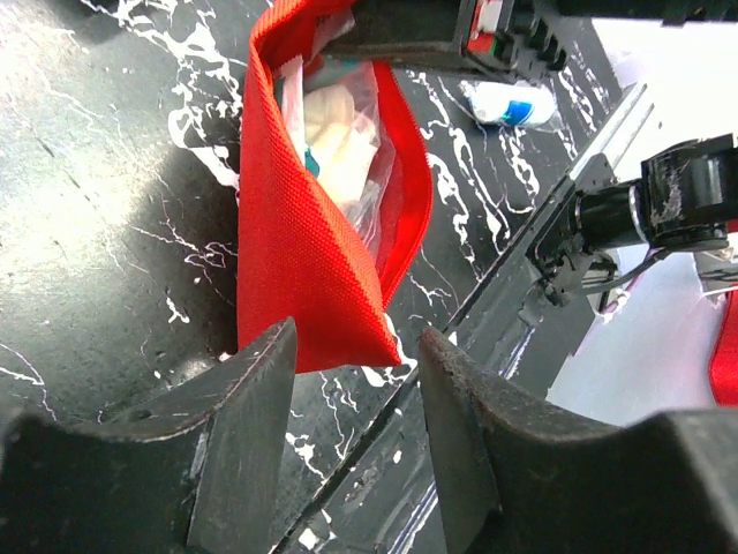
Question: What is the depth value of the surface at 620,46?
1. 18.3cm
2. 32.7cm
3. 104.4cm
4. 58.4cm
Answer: 4

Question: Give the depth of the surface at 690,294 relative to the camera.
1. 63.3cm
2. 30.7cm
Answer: 1

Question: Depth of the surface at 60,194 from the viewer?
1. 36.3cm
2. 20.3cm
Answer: 2

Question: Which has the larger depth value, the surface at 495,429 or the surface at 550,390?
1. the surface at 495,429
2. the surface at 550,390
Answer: 2

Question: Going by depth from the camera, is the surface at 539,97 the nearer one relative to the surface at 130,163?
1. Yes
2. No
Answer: 2

